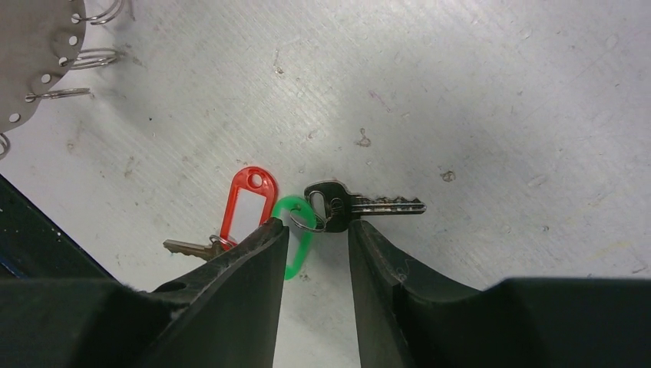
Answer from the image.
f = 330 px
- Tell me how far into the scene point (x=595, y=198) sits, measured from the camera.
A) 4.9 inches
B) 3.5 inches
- A)
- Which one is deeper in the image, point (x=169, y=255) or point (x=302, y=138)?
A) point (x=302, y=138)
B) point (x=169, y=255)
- B)
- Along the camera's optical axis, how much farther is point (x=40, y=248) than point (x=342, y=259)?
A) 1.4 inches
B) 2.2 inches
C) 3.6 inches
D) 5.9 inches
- B)
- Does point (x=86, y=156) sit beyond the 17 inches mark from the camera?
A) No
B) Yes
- A)
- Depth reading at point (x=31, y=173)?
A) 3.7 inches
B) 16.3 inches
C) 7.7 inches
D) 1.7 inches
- C)
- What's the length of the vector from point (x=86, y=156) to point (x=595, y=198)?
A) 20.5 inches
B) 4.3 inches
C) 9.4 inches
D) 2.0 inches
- C)
